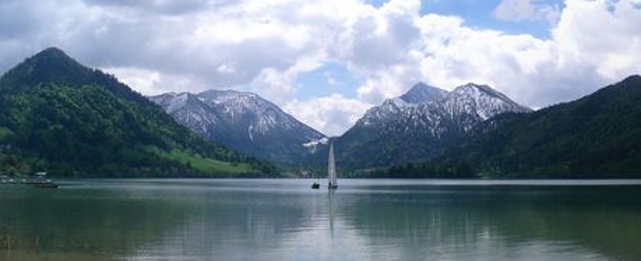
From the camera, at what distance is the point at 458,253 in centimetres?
4794

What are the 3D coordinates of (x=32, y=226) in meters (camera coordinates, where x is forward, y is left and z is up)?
(65.58, 25.94, -8.70)

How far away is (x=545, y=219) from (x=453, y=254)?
3461cm

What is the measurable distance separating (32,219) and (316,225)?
2917 centimetres

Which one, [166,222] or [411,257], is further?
[166,222]

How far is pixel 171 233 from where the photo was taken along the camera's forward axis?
202 ft

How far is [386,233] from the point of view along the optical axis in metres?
62.9

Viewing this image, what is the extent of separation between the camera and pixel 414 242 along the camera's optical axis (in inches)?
2182

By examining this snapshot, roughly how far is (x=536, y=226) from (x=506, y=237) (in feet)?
40.8

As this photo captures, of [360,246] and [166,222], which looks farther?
[166,222]

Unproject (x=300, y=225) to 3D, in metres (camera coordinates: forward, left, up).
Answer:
(73.67, 1.98, -9.65)

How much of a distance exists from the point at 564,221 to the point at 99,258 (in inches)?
1970

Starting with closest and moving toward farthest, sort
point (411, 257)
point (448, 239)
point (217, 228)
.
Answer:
point (411, 257), point (448, 239), point (217, 228)

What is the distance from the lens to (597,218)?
7851 centimetres

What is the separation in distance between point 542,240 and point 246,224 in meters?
30.9

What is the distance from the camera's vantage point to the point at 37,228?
64.1m

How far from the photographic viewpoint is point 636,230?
6228 cm

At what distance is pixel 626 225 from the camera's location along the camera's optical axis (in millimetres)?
68518

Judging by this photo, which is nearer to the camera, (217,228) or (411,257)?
(411,257)

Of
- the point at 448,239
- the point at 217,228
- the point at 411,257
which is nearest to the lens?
the point at 411,257

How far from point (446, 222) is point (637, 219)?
787 inches

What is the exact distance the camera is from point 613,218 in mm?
77936

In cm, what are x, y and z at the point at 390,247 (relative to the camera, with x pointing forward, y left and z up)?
(5159, -498, -836)
